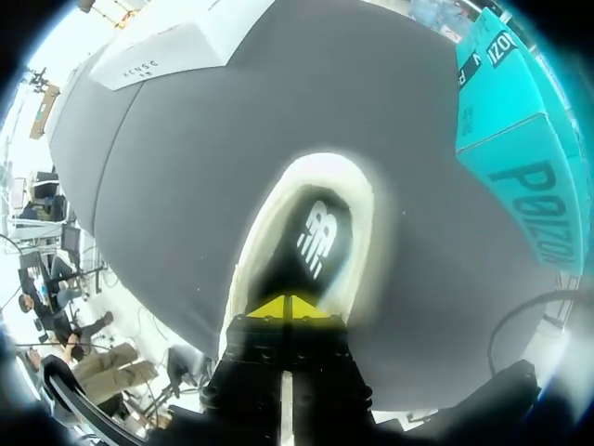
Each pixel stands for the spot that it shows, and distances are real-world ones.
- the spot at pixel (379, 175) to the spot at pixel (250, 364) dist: 8 inches
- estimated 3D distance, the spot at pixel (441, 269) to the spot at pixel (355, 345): 5 inches
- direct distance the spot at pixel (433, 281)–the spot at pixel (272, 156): 9 inches
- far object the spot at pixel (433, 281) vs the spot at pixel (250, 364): the spot at pixel (433, 281)
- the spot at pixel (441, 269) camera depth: 7 inches
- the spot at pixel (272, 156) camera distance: 8 inches
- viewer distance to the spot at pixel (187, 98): 8 inches
